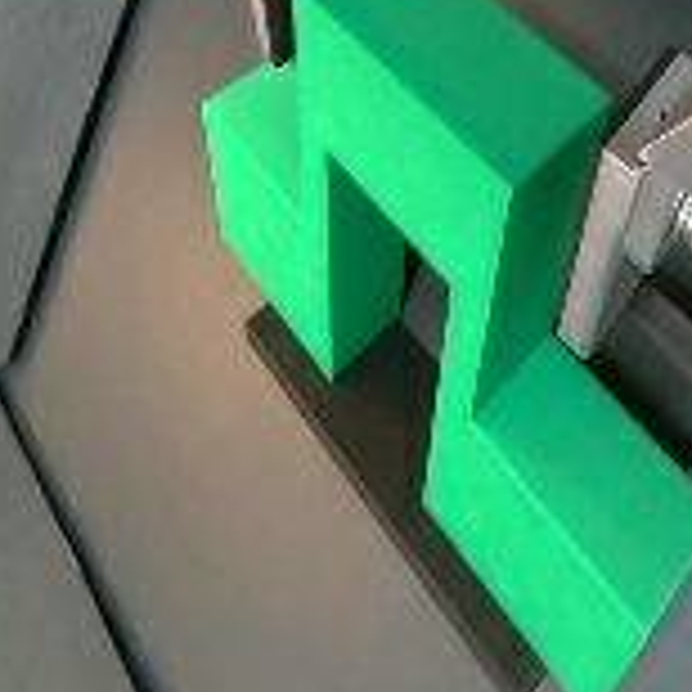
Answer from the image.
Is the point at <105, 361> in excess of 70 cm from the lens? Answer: no
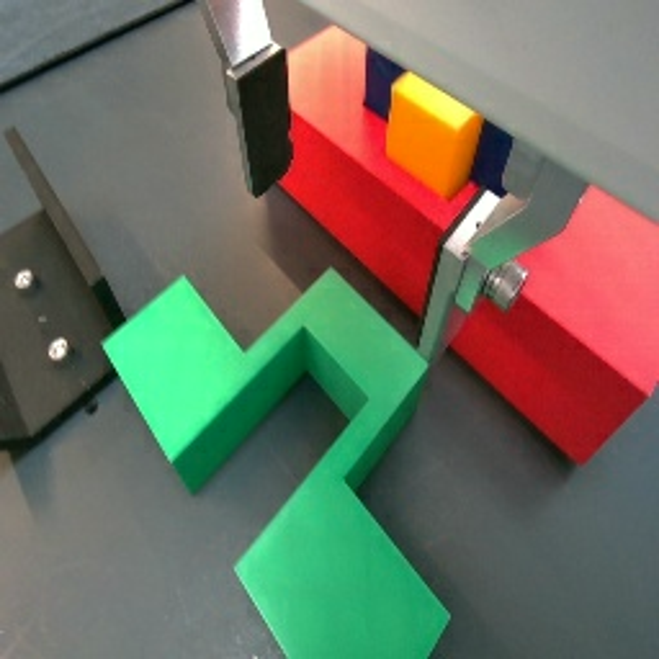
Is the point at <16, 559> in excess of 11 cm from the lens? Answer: yes
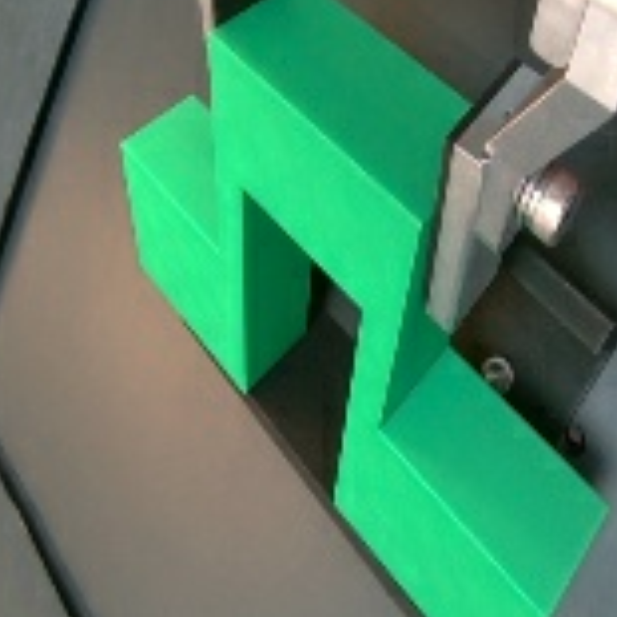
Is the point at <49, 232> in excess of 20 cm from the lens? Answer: yes
